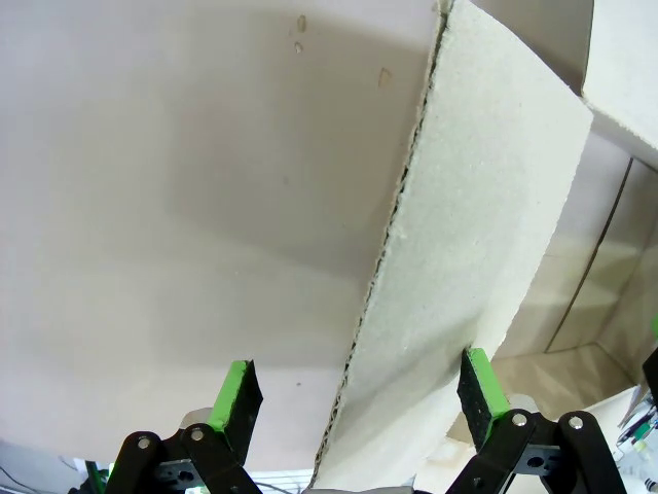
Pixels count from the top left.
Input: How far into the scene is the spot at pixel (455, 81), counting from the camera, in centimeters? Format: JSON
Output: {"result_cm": 7.4}
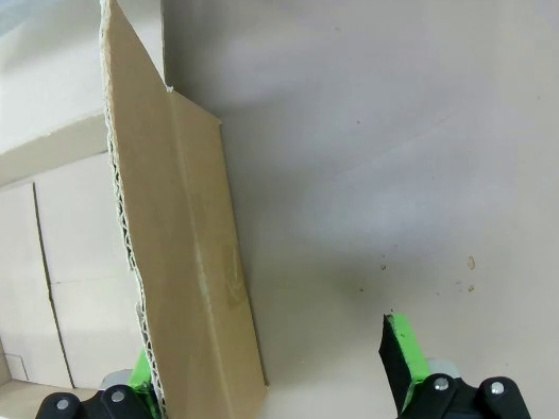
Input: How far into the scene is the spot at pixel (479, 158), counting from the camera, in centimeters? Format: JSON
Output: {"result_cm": 29.2}
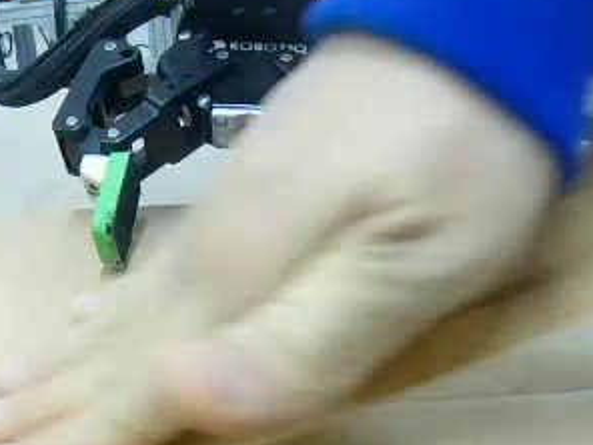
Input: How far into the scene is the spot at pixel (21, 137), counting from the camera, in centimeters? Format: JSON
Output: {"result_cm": 64.5}
